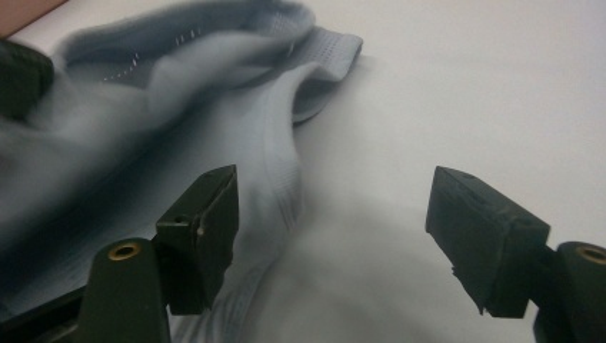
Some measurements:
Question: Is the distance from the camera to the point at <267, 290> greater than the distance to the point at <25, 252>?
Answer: No.

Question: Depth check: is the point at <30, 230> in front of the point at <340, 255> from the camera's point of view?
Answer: No.

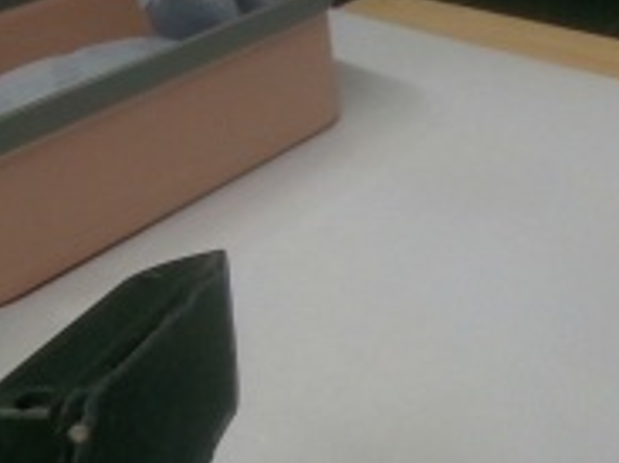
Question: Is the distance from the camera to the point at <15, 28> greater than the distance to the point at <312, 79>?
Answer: Yes.

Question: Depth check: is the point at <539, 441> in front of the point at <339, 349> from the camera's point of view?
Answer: Yes.

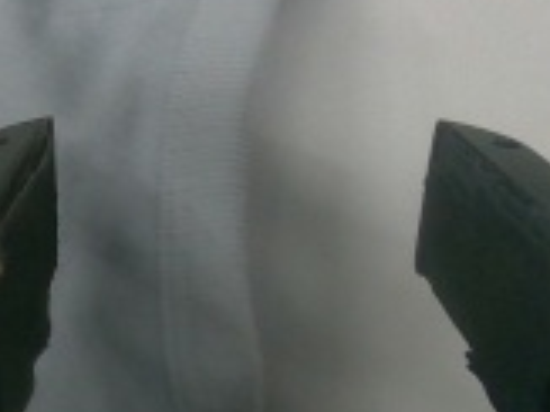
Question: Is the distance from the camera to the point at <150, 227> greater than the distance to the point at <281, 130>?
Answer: No.

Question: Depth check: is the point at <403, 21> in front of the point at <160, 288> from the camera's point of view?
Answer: No.

